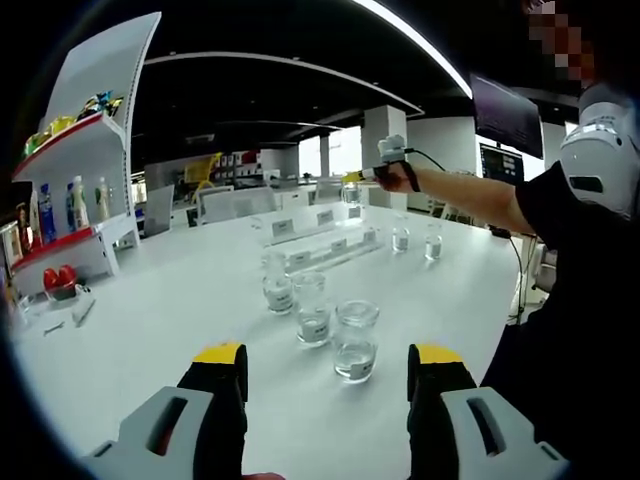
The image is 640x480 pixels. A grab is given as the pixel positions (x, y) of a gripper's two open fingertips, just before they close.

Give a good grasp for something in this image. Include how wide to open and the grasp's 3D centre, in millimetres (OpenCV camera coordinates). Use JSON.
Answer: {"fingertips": [[286, 302], [334, 299]], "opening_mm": 57, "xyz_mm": [-20, 69, 244]}

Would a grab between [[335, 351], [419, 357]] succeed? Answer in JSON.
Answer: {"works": false, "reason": "slips"}

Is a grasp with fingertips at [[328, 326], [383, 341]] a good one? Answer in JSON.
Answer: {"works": true}

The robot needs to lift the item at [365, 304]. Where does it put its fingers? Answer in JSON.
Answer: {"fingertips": [[323, 324], [389, 345]]}

